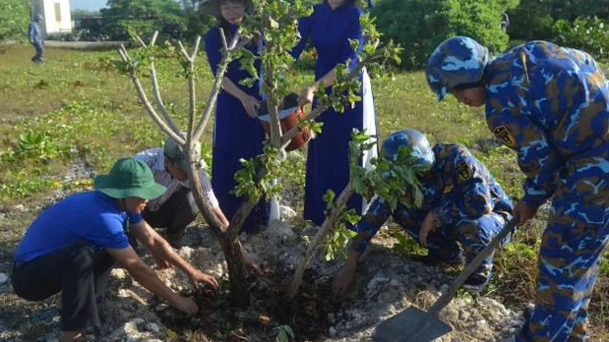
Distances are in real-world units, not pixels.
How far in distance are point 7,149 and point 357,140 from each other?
487cm

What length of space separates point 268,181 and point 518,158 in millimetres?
1124

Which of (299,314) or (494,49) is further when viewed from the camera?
(494,49)

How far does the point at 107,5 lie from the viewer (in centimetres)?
2968

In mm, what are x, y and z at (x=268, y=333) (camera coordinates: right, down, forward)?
(-181, 808, 3022)

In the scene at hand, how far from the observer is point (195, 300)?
3287 millimetres

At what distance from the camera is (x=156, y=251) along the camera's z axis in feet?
10.2

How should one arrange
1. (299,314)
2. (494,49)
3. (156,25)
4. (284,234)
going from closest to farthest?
1. (299,314)
2. (284,234)
3. (494,49)
4. (156,25)

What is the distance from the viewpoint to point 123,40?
92.8ft

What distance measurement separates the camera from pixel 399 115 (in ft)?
25.4

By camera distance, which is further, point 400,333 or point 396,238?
point 396,238

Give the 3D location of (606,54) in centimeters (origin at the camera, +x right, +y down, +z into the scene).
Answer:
(683, -264, 1365)

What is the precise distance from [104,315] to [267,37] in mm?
1627

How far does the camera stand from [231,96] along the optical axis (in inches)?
155

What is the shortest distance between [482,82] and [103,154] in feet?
15.0

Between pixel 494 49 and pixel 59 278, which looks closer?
pixel 59 278

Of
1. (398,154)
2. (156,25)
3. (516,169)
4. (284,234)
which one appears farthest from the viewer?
(156,25)

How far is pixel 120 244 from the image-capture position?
2808 millimetres

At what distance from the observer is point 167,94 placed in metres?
10.0

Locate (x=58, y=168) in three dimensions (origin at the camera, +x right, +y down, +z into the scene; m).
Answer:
(-2.32, -0.02, 5.68)

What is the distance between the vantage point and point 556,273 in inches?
96.9

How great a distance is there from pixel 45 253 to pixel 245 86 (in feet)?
5.51

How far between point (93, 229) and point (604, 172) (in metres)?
2.19
